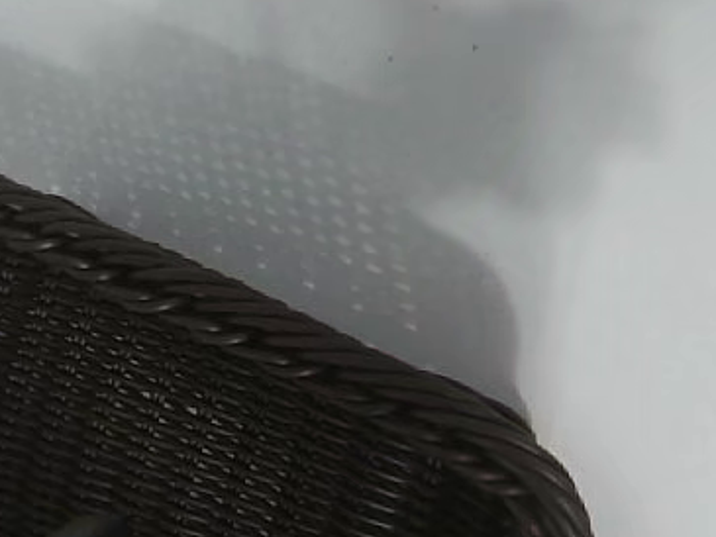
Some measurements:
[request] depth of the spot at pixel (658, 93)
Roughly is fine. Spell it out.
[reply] thirty-three centimetres
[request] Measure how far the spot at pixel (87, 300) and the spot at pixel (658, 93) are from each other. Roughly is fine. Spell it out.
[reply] twenty-three centimetres
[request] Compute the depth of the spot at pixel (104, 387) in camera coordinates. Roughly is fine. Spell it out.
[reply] forty centimetres
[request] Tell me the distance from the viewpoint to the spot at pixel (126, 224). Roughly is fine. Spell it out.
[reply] forty centimetres
